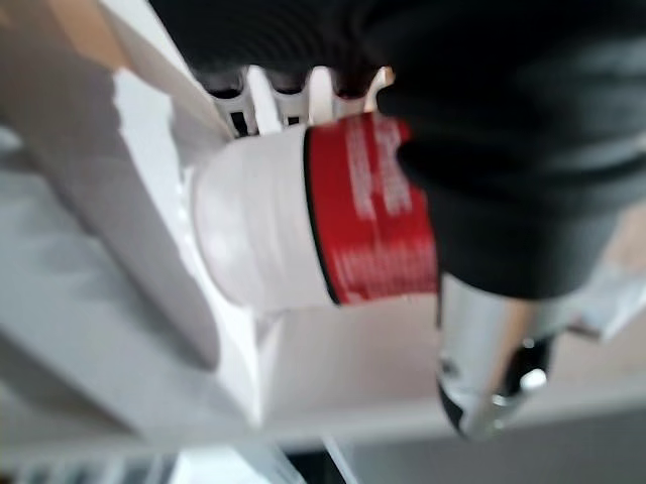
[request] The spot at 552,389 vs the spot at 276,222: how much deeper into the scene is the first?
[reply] about 2.9 cm
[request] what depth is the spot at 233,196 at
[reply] about 10.3 cm
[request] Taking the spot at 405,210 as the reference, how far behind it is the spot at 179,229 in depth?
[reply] about 2.2 cm
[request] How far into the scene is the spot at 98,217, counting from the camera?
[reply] about 9.1 cm
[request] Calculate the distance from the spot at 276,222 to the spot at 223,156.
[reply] about 3.3 cm
